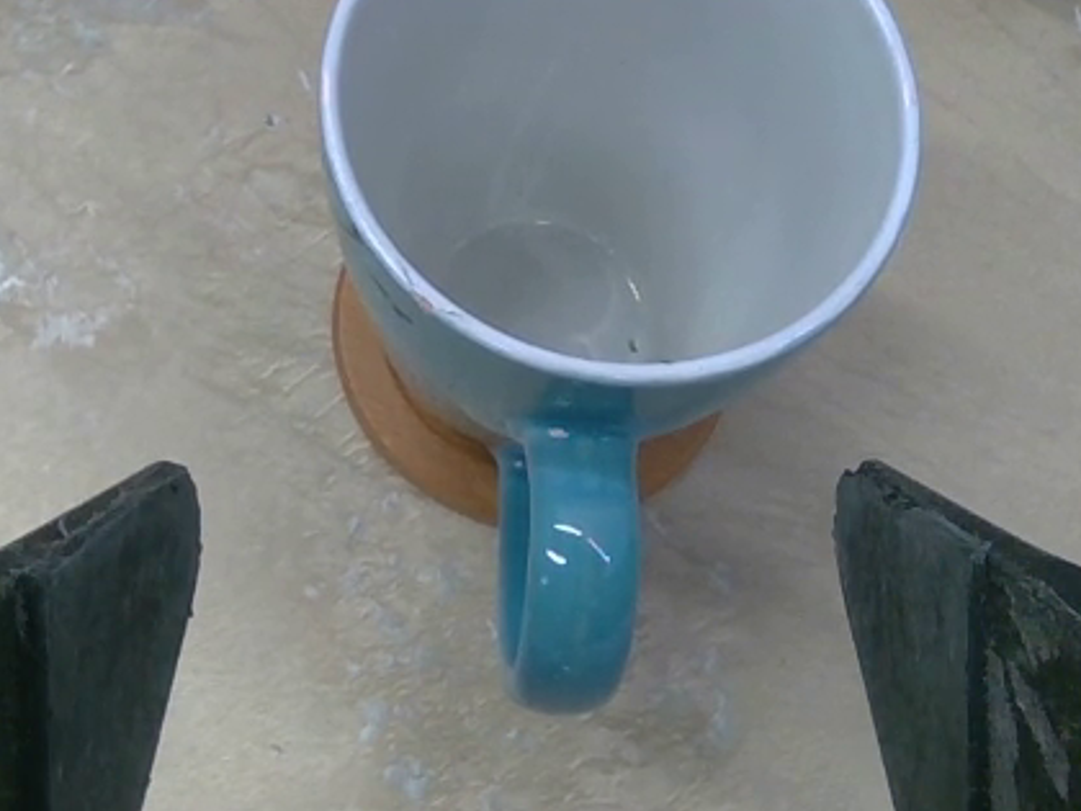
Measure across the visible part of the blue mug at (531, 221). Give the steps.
True size ≈ 6.7 cm
Edges: (319, 86), (768, 373)
Apparent size = sqrt((768 - 319)^2 + (373 - 86)^2) = 533 px
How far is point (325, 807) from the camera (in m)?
0.22
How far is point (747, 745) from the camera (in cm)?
23.4
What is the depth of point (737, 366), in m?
0.14
